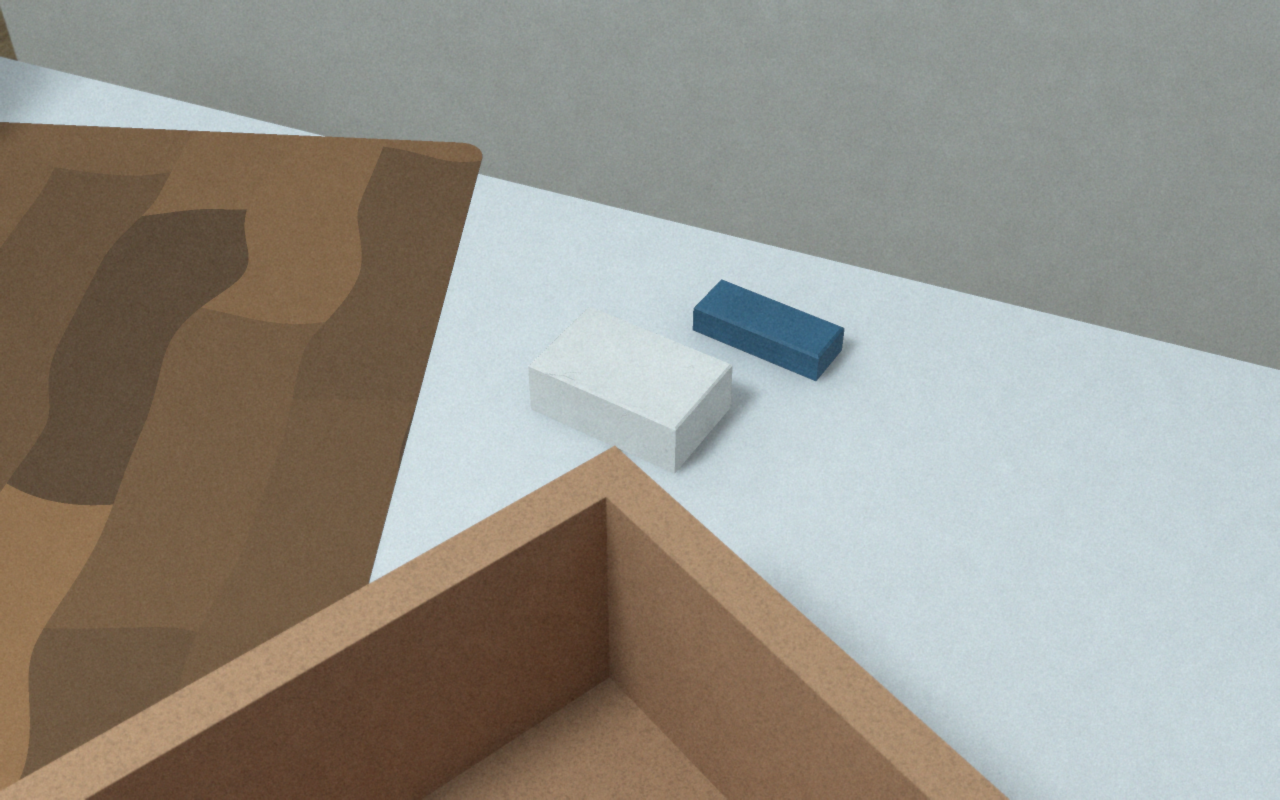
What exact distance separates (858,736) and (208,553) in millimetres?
220

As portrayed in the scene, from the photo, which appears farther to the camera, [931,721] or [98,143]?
[98,143]

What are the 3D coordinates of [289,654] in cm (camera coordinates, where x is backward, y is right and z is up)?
(-32.8, -7.6, -5.5)

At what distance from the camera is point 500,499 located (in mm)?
464

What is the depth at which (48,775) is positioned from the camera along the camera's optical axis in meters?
0.306

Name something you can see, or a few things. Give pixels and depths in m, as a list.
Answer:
- block [631,388]: 0.471 m

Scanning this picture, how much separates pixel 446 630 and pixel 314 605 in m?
0.096

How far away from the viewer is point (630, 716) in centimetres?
40.3

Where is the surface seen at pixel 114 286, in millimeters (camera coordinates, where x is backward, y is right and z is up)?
(-539, -187, 40)

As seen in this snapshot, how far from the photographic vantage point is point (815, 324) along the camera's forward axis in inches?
19.94

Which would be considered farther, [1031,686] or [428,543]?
[428,543]

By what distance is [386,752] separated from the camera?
0.362 meters

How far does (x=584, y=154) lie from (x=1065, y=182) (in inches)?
10.53

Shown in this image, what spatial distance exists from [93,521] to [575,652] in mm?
164

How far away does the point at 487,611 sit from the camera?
0.357m

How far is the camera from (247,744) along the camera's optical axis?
32.6 cm

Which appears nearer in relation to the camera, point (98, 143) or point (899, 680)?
point (899, 680)

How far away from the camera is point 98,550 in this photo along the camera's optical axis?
449 millimetres
